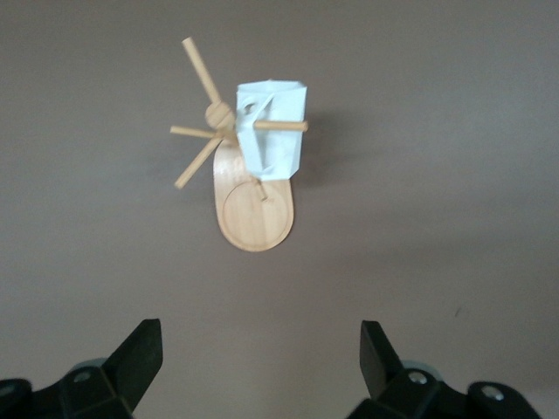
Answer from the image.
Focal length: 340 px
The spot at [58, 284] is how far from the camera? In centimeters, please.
63.2

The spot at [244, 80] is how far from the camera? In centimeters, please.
60.2

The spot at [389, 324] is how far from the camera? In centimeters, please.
63.8

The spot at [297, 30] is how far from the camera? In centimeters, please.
59.5

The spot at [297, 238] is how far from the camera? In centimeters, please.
62.5

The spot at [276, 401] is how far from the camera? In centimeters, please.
65.0

